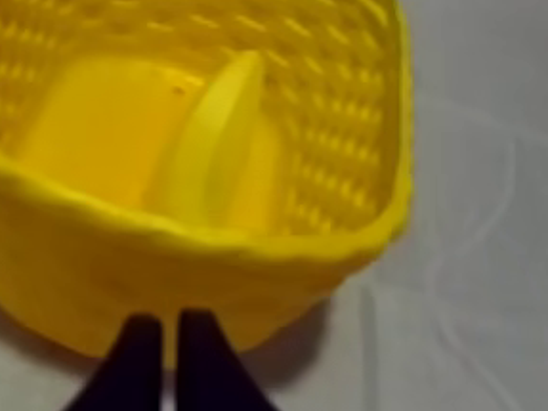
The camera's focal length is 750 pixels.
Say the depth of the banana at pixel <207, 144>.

33.0 cm

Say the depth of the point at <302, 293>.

23.7 cm

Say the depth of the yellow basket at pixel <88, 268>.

21.7 cm

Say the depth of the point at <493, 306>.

37.6 cm

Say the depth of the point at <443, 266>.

38.3 cm

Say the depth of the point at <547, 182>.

46.6 cm

